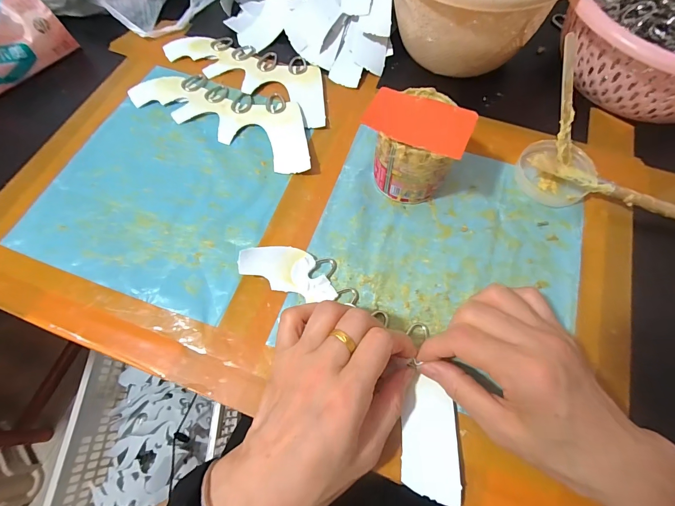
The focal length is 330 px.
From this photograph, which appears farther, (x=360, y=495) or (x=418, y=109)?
(x=360, y=495)

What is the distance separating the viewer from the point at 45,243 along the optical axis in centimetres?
30.0

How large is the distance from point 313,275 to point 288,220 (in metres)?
0.058

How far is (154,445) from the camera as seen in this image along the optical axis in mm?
733

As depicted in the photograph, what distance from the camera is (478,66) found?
337 millimetres

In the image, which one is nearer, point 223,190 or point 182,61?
point 223,190

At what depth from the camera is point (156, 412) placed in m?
0.752

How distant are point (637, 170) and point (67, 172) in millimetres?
558

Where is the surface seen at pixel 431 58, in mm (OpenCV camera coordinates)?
(98, -203, 350)

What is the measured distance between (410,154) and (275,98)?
193mm

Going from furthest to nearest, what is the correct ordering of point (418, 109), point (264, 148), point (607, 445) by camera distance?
point (264, 148) > point (418, 109) > point (607, 445)

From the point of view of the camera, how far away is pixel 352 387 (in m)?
0.193

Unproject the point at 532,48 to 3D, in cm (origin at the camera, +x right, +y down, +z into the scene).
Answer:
(22.5, -23.6, 38.5)

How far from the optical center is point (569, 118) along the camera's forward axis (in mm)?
301

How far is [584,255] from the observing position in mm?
284

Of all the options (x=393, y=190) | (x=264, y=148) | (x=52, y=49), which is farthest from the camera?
(x=52, y=49)

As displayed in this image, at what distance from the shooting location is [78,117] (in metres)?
0.362

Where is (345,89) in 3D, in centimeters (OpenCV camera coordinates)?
(0.9, -18.0, 36.8)

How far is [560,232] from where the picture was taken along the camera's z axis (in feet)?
0.955

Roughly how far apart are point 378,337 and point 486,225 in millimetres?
158

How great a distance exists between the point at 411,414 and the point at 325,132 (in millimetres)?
269

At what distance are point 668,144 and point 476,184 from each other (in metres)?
0.305

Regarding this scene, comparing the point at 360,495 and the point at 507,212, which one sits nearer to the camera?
the point at 507,212
